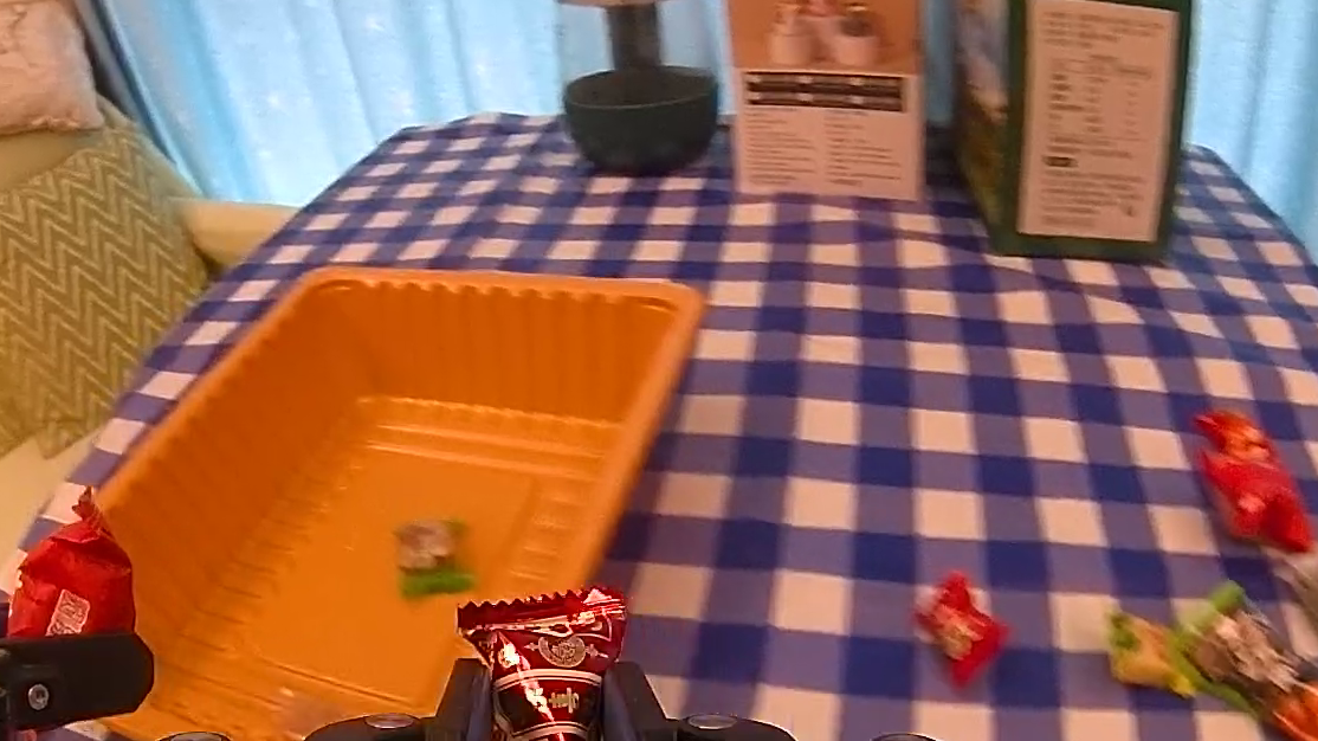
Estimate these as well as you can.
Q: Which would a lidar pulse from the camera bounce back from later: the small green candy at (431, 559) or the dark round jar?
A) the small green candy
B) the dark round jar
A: B
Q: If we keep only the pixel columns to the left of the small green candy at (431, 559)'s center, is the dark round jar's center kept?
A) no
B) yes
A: A
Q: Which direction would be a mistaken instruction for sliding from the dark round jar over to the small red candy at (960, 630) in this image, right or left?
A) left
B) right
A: A
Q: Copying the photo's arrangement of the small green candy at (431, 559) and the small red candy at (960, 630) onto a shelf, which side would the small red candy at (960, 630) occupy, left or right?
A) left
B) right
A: B
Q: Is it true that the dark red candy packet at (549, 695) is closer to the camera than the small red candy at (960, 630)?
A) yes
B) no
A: A
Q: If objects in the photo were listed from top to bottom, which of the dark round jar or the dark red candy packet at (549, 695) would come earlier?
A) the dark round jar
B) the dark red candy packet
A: A
